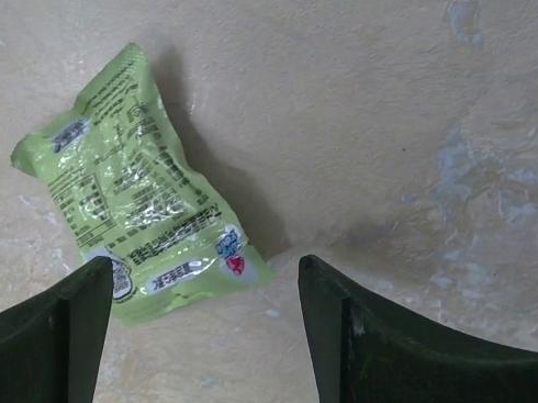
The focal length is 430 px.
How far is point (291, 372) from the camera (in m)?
0.186
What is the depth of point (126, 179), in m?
0.176
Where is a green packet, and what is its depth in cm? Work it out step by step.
Pixel: (109, 159)
Endpoints: (74, 102), (191, 302)
Span in pixels = √((191 - 74)² + (302 - 102)²) = 232 px
True span ≈ 9.6 cm
Distance from the camera = focal length × true span / span in pixels = 430 × 9.6 / 232 = 17.8 cm
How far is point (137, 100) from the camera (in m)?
0.163
